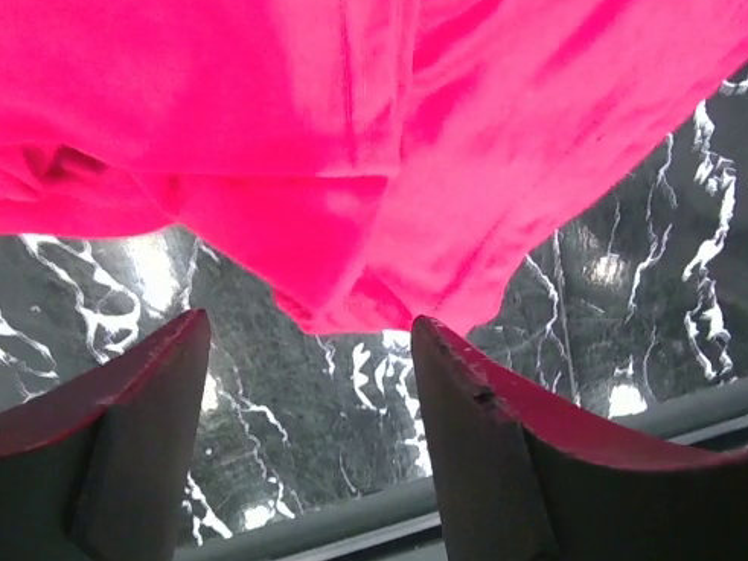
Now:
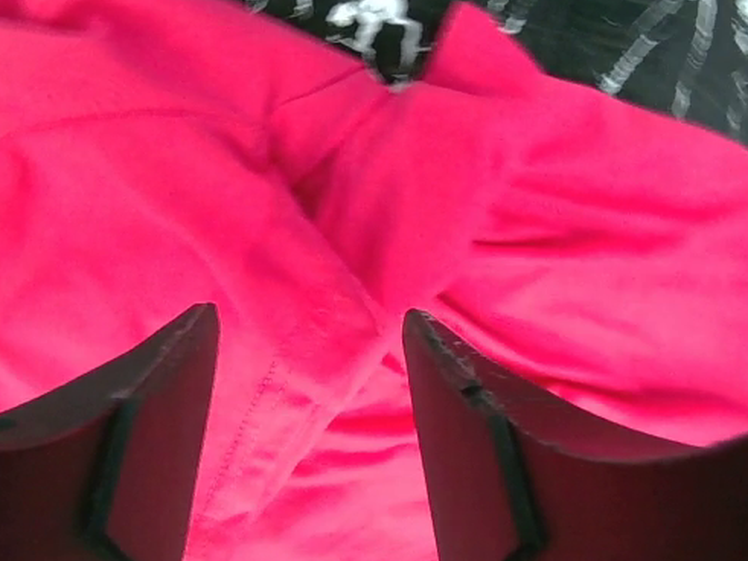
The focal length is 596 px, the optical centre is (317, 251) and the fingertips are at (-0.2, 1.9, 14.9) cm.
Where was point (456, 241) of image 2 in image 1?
out of view
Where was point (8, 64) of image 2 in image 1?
out of view
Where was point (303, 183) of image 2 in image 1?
out of view
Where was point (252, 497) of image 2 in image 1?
[387, 82]
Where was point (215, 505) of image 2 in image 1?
[358, 104]
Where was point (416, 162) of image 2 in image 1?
out of view
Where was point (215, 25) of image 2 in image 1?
out of view
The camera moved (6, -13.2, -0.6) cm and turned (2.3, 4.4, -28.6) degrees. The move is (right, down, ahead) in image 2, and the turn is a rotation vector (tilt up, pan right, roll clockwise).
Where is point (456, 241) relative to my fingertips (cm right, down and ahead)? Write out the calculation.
In image 1: out of view, so can't triangulate
Depth by eye: about 19.0 cm
Right of the camera = (x - centre x) * depth / focal length = (456 - 317) * 19.0 / 596 = 4.4 cm
Down from the camera = (y - centre y) * depth / focal length = (241 - 251) * 19.0 / 596 = -0.3 cm
From the fingertips = (right, down, depth) - fingertips = (4.4, -0.3, 19.0) - (-0.2, 1.9, 14.9) = (4.6, -2.2, 4.1) cm
Between the fingers? no
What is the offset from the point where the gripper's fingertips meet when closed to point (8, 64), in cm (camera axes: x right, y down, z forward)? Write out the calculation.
In image 1: out of view, so can't triangulate
Depth by eye: about 17.1 cm
Right of the camera = (x - centre x) * depth / focal length = (8 - 317) * 17.1 / 596 = -8.9 cm
Down from the camera = (y - centre y) * depth / focal length = (64 - 251) * 17.1 / 596 = -5.4 cm
From the fingertips = (right, down, depth) - fingertips = (-8.9, -5.4, 17.1) - (-0.2, 1.9, 14.9) = (-8.7, -7.3, 2.2) cm
Between the fingers? no
